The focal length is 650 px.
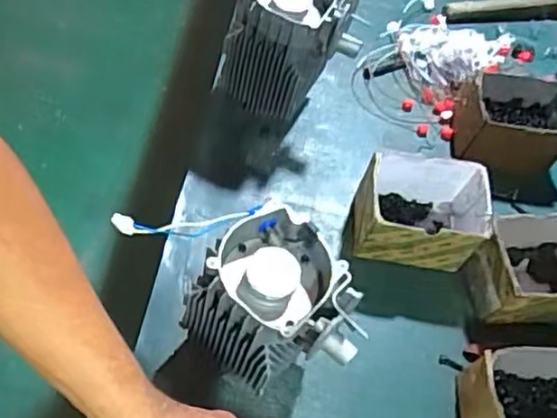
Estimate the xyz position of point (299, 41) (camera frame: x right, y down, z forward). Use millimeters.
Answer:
(24, -208, 820)

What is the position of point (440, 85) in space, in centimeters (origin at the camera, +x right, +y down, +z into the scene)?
(24.7, -19.2, 105.2)

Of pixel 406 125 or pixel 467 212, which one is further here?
pixel 406 125

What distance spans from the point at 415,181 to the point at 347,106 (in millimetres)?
201

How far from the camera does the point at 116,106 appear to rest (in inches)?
72.01

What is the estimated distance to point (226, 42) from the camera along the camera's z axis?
0.882 meters

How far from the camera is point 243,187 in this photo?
909mm

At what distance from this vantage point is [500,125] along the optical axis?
0.924 metres

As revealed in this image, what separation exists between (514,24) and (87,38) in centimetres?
120.1

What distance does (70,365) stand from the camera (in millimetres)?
394

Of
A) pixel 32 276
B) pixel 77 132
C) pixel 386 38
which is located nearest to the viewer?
pixel 32 276

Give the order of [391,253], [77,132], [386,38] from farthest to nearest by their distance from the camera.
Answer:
[77,132] → [386,38] → [391,253]

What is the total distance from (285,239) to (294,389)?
20.8 cm

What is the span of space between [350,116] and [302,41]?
8.95 inches

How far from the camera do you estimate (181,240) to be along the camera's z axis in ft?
2.772

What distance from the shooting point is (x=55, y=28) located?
1.878 meters

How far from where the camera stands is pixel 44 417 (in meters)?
1.362

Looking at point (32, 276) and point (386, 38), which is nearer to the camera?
point (32, 276)

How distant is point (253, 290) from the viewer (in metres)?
0.624

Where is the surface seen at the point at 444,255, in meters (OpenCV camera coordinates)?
(0.204, 0.059, 0.846)

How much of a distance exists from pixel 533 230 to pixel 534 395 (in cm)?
21.6

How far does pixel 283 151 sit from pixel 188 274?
238mm

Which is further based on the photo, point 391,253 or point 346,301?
point 391,253
